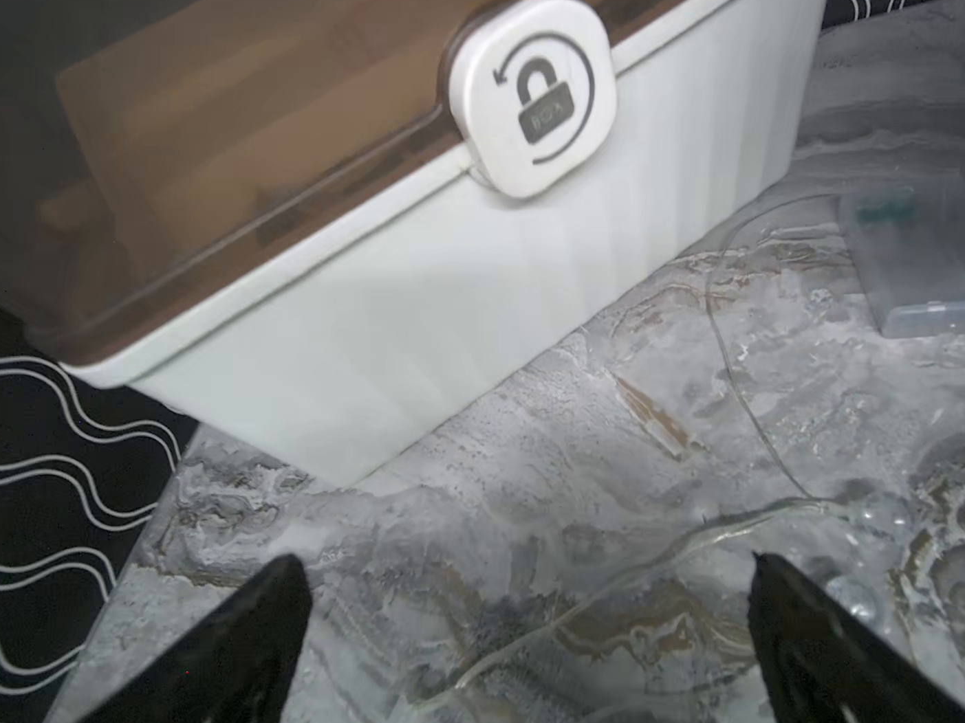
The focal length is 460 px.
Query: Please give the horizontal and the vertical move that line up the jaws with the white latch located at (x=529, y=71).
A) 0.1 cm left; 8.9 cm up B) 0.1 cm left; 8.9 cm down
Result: A
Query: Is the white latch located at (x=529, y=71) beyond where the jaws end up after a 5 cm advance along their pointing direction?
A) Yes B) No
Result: A
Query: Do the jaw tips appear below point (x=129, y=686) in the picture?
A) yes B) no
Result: B
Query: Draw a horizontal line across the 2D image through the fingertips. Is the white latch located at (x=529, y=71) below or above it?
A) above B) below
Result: A
